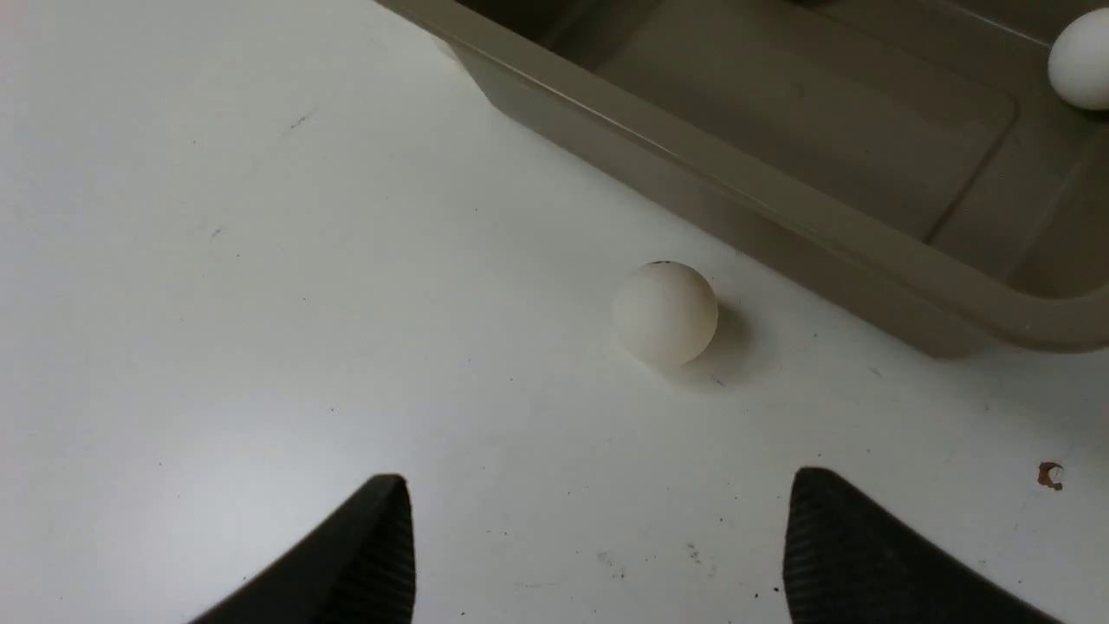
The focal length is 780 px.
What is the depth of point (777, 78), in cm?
36.7
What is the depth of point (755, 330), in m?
0.315
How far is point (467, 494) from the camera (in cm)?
29.8
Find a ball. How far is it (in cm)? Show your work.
Location: (664, 304)
Edge pixels: (628, 276), (702, 350)
Span in the image = √((702 − 628)² + (350 − 276)²) = 105 px
Actual span ≈ 3.9 cm
Distance = focal length × actual span / span in the image = 780 × 3.9 / 105 = 29.0 cm
